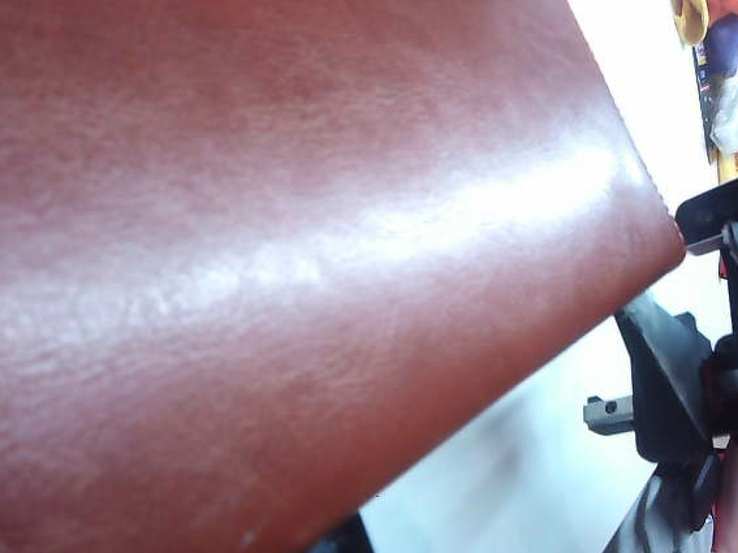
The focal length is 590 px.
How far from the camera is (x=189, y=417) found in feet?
0.27

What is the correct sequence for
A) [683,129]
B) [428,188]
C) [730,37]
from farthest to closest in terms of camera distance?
[730,37]
[683,129]
[428,188]

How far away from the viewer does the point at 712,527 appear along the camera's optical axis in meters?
1.17

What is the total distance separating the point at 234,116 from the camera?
101mm

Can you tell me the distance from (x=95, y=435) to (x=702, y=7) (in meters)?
0.74

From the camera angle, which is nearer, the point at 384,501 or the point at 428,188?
the point at 428,188

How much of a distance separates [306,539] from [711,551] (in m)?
1.38

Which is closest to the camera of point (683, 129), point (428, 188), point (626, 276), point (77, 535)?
point (77, 535)

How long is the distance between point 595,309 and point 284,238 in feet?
0.29

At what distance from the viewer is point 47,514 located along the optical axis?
0.07m

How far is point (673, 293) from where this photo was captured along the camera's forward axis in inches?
21.22

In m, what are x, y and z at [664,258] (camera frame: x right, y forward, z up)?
(0.091, 0.180, 0.006)

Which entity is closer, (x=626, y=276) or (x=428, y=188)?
(x=428, y=188)

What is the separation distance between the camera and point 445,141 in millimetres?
138

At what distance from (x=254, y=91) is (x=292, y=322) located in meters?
0.04

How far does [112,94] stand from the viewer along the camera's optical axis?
0.292 ft

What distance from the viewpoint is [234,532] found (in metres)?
0.08

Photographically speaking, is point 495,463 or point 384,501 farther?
point 495,463

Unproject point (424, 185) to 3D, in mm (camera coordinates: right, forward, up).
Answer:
(12, 129, 20)

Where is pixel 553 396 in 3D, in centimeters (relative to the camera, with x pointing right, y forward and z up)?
(10.3, 32.6, -6.7)

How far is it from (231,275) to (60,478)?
0.115 feet

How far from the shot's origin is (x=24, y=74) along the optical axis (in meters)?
0.08
